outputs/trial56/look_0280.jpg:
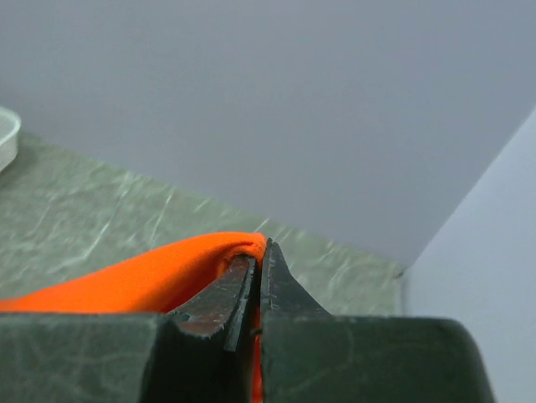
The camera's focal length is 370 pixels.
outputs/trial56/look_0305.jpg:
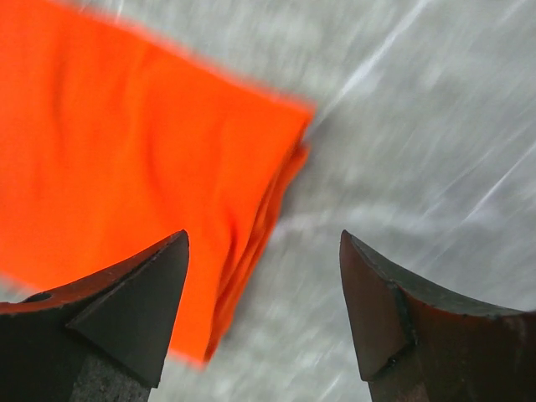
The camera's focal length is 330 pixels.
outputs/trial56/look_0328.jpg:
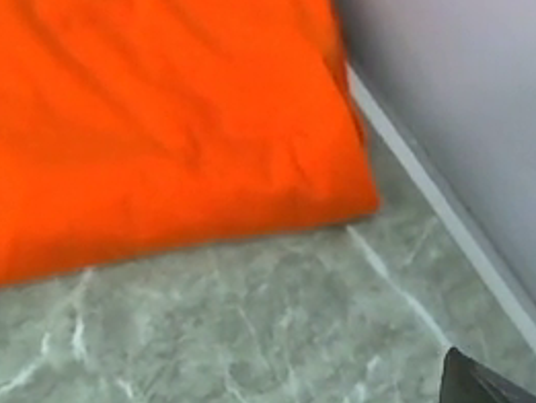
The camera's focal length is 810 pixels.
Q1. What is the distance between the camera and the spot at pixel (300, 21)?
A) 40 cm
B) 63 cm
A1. A

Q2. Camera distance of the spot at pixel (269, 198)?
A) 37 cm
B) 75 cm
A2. A

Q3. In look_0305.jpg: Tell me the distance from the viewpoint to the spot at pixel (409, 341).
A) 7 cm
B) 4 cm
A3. A

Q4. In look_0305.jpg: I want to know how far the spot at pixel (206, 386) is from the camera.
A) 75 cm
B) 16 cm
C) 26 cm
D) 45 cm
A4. C

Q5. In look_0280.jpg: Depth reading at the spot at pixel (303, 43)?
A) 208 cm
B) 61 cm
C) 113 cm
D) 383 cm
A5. B

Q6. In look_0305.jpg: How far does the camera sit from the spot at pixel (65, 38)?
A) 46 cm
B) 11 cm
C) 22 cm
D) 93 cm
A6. C

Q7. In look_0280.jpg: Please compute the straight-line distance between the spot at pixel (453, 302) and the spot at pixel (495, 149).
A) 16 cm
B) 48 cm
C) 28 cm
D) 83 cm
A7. C

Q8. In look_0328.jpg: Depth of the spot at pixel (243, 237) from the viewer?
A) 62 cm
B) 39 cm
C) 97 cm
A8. B

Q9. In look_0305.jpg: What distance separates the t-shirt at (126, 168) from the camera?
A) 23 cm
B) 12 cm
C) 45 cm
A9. A

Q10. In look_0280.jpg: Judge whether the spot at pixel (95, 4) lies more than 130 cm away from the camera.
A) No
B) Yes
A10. A

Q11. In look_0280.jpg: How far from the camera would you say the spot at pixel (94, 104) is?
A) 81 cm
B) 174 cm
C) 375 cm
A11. A

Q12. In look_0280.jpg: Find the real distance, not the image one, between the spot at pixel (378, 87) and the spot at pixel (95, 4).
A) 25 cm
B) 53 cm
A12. B

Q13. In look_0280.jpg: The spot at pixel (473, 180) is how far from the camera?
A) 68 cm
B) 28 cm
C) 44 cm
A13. A

